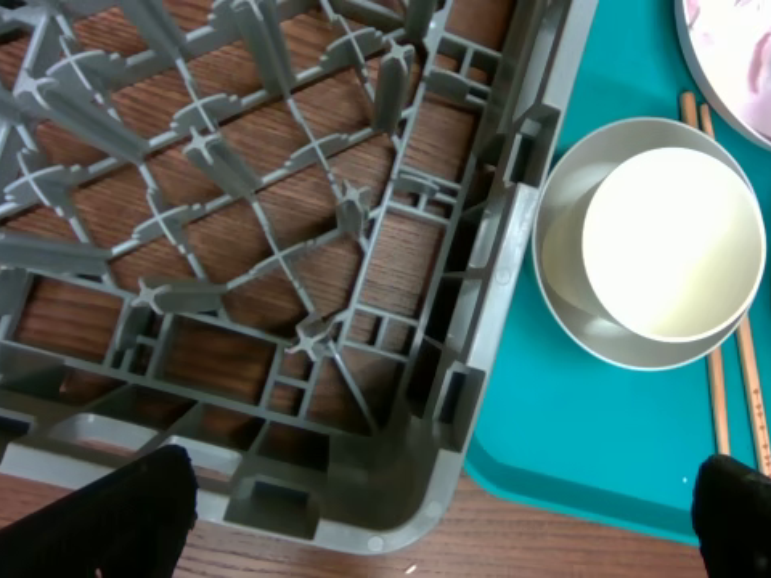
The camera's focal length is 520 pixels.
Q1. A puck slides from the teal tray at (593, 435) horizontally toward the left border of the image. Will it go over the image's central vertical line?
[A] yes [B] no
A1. A

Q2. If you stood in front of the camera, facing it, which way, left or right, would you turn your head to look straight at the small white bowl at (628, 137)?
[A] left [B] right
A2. A

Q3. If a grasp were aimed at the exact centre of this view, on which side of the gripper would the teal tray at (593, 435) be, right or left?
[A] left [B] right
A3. B

